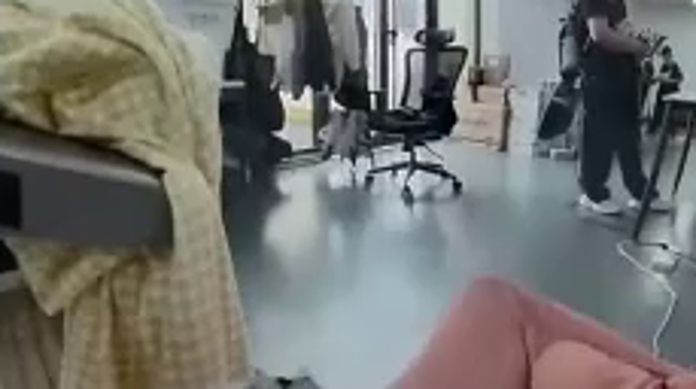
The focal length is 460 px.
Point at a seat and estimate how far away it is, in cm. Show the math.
Position in the image: (433, 71)
Edge pixels: (372, 114), (454, 118)
Apparent size = sqrt((454 - 372)^2 + (118 - 114)^2) = 82 px
True size: about 59.0 cm
Distance from the camera = focal length * true size / apparent size = 460 * 59.0 / 82 = 331.0 cm
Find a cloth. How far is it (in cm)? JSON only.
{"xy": [174, 296], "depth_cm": 14.8}
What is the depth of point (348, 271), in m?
2.050
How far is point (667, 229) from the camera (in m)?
2.233
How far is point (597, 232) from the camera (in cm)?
230.4
